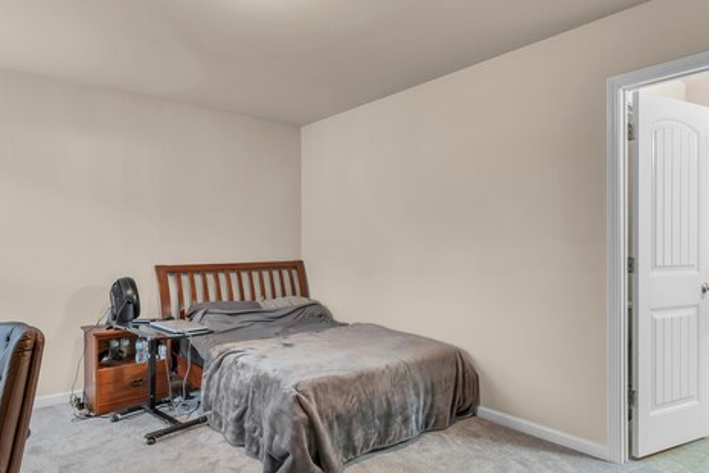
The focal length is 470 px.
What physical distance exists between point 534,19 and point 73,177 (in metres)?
3.56

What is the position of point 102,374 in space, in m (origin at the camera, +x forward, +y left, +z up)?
(3.43, 1.84, -1.01)

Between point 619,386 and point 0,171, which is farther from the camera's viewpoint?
point 0,171

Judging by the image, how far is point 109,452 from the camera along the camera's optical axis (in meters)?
2.85

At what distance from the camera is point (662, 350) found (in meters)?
2.83

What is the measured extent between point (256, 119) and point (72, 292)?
2358mm

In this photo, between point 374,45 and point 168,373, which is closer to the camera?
point 374,45

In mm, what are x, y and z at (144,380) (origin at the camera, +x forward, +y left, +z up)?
(3648, 1635, -1121)

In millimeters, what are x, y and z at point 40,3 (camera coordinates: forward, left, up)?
(2551, 1699, 1258)

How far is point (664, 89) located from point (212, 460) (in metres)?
4.04

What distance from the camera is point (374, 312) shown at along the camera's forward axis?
4356 millimetres

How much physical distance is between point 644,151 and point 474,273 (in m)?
1.32

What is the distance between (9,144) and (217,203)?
1680 millimetres

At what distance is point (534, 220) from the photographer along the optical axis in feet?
10.2

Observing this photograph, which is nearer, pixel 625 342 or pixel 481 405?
pixel 625 342

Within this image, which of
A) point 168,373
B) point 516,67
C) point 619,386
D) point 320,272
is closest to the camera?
point 619,386

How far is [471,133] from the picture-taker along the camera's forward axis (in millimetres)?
3481

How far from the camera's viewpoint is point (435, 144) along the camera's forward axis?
3.75m

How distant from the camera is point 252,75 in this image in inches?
143

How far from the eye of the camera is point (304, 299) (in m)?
4.80

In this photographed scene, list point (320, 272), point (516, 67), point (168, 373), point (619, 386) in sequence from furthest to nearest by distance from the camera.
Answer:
point (320, 272) → point (168, 373) → point (516, 67) → point (619, 386)

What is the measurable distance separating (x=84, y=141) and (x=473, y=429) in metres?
3.73

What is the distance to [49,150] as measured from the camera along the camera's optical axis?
12.1ft
